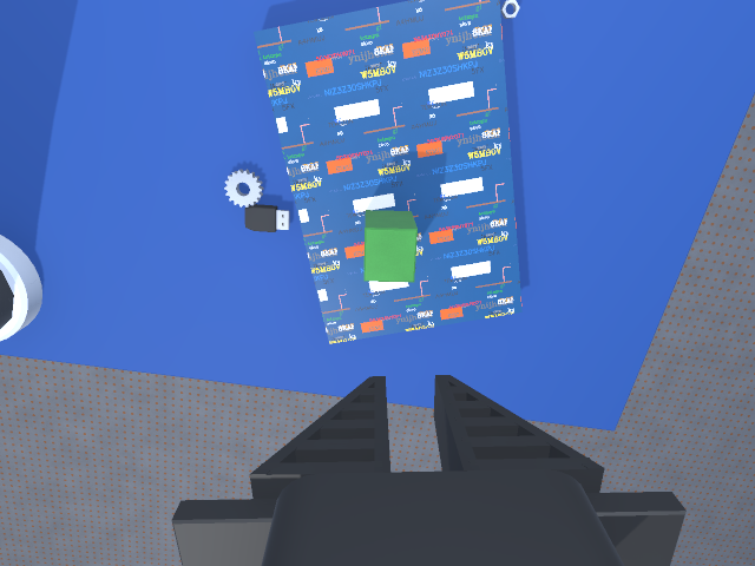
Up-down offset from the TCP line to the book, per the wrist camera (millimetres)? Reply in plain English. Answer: Approximately 54 mm up.
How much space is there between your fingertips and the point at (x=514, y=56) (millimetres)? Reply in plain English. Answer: Around 261 mm to the point at (x=514, y=56).
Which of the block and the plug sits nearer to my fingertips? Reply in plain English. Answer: I'd say the block.
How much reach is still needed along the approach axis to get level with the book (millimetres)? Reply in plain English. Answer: 201 mm in the pointing direction.
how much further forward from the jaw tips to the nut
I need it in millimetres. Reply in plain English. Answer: Roughly 216 mm.
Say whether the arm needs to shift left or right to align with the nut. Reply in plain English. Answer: Right, that's it.
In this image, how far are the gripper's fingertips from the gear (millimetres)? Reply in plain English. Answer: The gap is 239 mm.
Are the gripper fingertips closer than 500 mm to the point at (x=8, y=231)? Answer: Yes.
